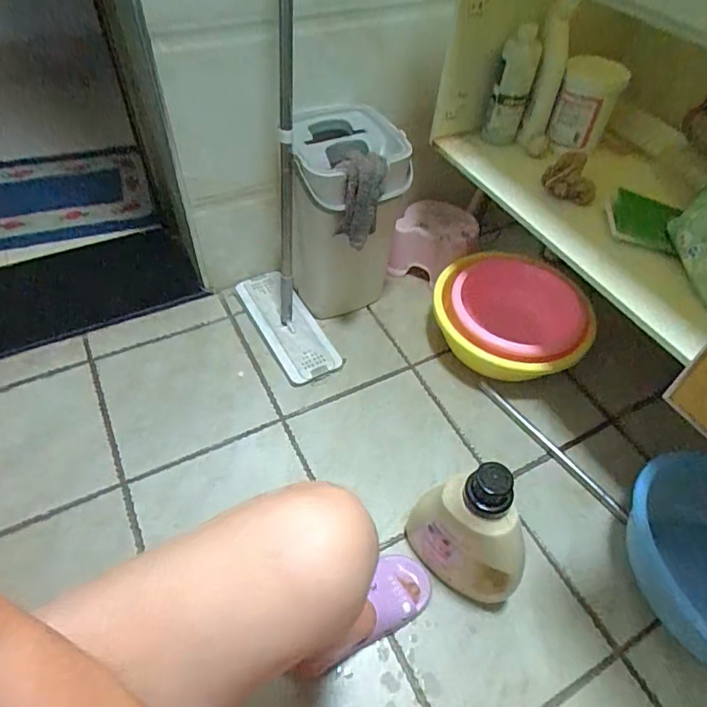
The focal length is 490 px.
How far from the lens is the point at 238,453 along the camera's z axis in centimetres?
91.9

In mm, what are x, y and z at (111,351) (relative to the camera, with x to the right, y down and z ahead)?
(-528, -5, 1063)

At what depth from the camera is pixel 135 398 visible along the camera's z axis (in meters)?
0.970

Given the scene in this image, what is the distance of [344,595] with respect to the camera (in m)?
0.334

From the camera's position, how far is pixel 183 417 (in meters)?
0.947

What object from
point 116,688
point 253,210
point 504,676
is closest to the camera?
point 116,688

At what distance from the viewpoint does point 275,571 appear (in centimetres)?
31.7

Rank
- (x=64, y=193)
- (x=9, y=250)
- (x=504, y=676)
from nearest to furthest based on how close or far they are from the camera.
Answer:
(x=504, y=676)
(x=9, y=250)
(x=64, y=193)

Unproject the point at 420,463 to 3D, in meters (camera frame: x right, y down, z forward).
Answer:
(0.125, 0.205, 0.909)

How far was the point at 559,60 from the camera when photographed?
85.9 centimetres

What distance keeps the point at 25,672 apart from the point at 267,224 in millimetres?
934

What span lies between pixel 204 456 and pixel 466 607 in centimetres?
52.0

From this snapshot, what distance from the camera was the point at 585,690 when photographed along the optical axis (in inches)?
27.89

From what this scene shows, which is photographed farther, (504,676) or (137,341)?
(137,341)

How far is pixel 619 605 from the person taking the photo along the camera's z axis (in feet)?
2.582

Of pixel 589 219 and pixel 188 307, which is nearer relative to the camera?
pixel 589 219

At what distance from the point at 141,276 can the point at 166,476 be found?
2.112 feet

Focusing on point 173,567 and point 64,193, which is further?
point 64,193

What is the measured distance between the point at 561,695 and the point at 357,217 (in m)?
0.813

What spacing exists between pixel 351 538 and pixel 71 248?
1207 millimetres

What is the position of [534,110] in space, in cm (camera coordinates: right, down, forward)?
(32.9, -44.2, 88.7)

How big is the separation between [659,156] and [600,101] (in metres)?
0.273

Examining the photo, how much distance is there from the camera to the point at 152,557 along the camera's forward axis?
1.134 feet
